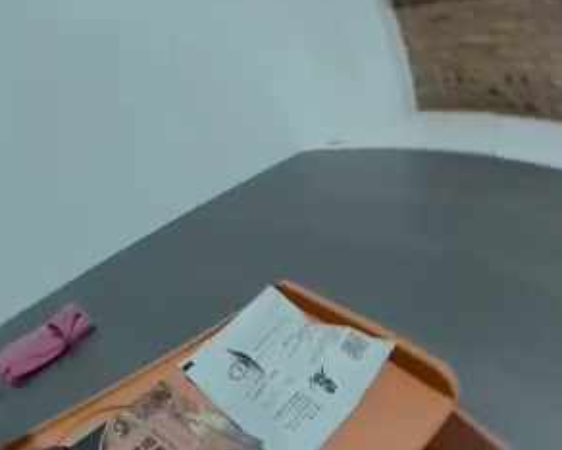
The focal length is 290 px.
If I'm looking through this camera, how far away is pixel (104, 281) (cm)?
46.0 cm
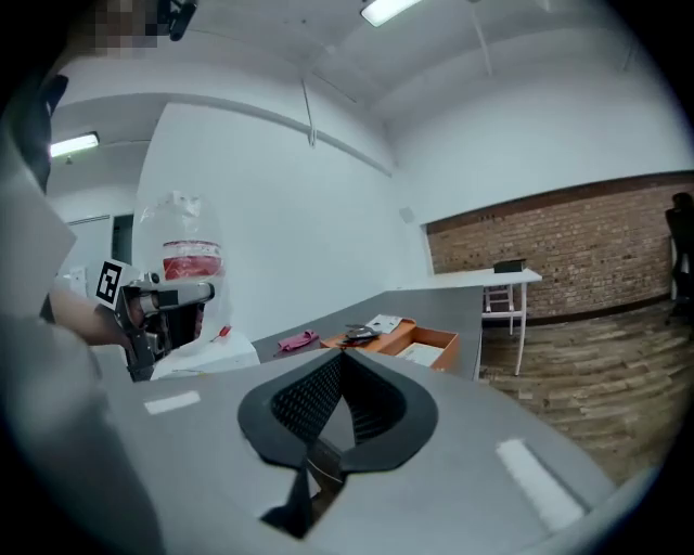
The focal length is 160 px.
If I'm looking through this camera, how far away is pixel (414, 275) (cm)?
182.6 cm
